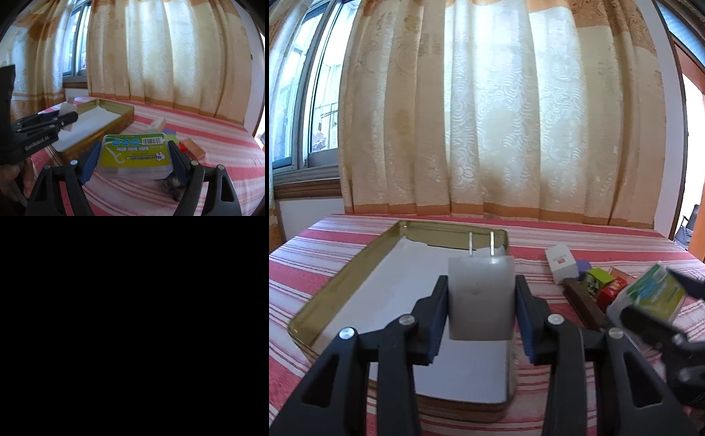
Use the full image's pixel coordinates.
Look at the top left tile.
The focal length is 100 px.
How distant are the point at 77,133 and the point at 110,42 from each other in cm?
53.4

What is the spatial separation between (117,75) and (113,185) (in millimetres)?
544

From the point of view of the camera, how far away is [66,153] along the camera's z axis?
14.3cm

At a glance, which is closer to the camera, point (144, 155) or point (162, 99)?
point (144, 155)

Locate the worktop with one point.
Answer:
(226,149)

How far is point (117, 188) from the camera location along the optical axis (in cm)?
13.8

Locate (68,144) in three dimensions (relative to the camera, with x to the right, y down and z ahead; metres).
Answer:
(-0.171, 0.076, 0.217)

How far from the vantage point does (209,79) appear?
1.264ft

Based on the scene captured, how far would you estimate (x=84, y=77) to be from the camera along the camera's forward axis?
2.643 ft

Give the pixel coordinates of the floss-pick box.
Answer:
(135,153)

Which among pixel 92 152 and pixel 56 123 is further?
pixel 56 123

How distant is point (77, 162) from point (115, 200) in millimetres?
108

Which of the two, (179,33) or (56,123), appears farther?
(179,33)

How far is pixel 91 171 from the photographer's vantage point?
77mm

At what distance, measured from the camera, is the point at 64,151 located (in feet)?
0.458

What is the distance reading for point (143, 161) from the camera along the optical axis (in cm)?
9.1

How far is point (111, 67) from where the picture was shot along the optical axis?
55.6cm

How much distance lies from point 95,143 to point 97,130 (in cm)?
11.1

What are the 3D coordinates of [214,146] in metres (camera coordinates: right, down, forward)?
(0.256, 0.100, 0.234)
